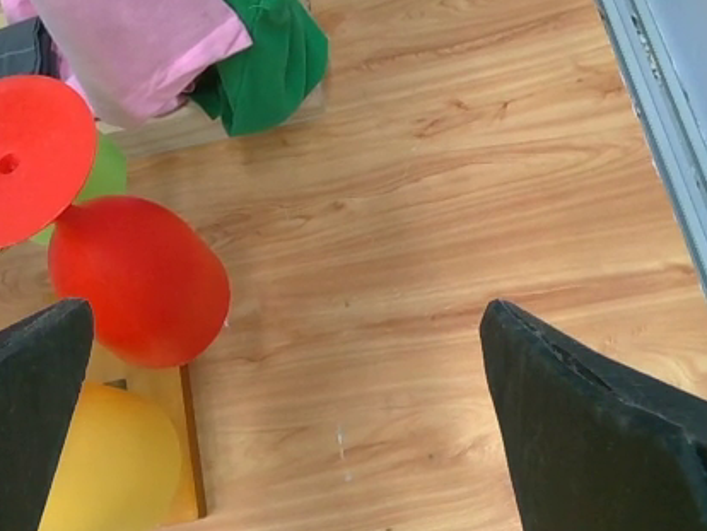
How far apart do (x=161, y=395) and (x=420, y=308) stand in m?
0.223

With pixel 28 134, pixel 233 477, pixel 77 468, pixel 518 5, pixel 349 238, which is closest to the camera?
pixel 28 134

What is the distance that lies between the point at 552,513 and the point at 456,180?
0.477 meters

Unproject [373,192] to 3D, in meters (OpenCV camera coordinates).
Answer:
(0.017, -0.065, 0.582)

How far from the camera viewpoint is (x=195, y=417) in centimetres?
54.8

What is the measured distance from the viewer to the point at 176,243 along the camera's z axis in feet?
1.075

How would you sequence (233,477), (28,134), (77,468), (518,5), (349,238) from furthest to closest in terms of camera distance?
(518,5)
(349,238)
(233,477)
(77,468)
(28,134)

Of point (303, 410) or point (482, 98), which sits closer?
point (303, 410)

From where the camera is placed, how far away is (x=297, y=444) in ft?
1.738

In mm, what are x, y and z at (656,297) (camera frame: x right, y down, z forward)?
(231, 24, 521)

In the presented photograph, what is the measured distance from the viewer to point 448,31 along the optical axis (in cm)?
61.7

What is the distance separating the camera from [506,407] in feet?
0.451

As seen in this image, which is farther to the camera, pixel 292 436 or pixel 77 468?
pixel 292 436

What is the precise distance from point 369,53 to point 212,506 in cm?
42.2

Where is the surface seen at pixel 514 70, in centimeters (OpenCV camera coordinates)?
(14.4, -17.5, 59.5)

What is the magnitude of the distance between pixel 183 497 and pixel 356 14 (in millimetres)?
463

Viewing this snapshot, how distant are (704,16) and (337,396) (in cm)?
43.3

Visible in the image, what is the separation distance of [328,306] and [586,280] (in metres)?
0.206

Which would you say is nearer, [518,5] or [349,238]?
[349,238]

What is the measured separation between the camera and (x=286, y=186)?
597 mm

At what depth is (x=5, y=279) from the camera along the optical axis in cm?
61.4

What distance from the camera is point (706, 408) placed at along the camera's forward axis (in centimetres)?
9.1

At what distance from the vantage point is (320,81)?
0.562 metres
